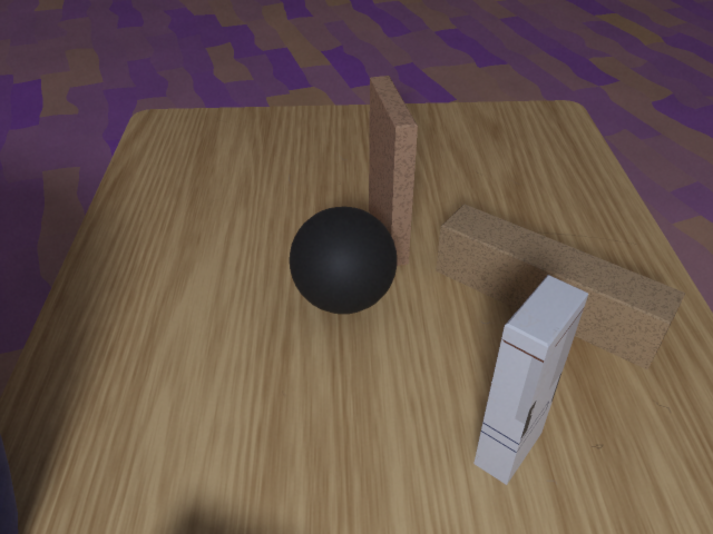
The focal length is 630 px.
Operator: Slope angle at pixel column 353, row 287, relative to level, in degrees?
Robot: 78
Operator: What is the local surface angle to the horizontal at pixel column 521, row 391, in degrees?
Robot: 90
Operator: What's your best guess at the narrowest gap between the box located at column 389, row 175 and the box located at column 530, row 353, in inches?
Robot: 4.4
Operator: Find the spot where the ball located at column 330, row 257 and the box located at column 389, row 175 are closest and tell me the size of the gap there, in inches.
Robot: 0.3
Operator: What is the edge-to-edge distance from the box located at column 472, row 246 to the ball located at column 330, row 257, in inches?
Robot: 1.1
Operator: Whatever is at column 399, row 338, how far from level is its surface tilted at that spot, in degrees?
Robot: 0
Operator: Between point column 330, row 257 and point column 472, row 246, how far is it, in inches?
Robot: 3.2
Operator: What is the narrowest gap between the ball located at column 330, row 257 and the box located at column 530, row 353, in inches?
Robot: 3.2
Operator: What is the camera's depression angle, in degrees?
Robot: 42
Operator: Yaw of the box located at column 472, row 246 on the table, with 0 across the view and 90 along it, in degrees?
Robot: 37
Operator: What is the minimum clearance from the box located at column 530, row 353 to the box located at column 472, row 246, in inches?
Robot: 2.5
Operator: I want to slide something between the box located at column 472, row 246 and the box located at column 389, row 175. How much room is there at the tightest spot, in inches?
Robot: 0.7
